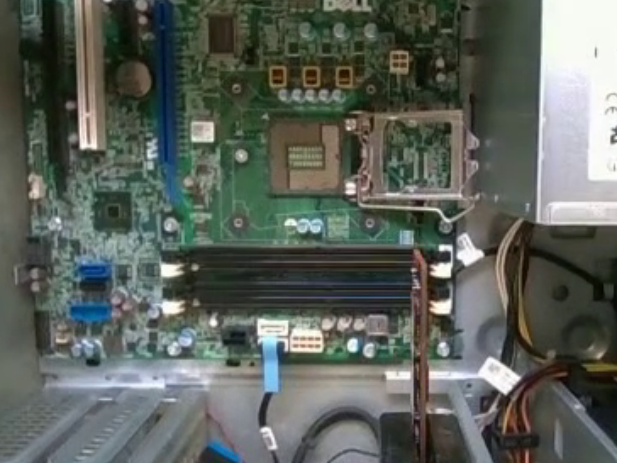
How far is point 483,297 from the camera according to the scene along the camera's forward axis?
0.391m

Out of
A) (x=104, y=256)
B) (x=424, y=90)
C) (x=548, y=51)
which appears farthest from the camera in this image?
(x=104, y=256)

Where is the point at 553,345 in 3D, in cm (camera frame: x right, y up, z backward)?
(14.8, -6.9, -39.1)

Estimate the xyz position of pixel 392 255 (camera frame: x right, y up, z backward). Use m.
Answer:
(0.048, -0.014, -0.379)

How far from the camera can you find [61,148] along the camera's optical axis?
39.1 centimetres

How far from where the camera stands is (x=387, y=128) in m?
0.376

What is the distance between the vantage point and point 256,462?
0.414 metres

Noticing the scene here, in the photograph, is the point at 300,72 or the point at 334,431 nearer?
the point at 300,72

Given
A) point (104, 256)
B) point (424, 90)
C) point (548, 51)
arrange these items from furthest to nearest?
1. point (104, 256)
2. point (424, 90)
3. point (548, 51)

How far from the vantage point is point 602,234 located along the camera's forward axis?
1.252ft

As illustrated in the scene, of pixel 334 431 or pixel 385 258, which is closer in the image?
pixel 385 258

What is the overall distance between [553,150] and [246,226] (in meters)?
0.201

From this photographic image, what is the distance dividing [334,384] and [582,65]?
248 mm

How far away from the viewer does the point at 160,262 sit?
1.299ft

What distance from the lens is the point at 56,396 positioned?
1.315ft

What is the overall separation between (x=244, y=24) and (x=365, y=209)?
0.122 meters

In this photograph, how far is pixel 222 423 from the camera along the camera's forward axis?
415mm

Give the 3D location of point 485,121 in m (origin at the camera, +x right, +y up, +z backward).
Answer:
(0.091, 0.057, -0.339)

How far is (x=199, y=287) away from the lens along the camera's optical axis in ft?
1.277

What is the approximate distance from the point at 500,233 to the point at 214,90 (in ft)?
0.602

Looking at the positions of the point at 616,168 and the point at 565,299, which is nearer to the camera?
the point at 616,168

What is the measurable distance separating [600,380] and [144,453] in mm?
236

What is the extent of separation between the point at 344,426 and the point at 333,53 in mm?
223
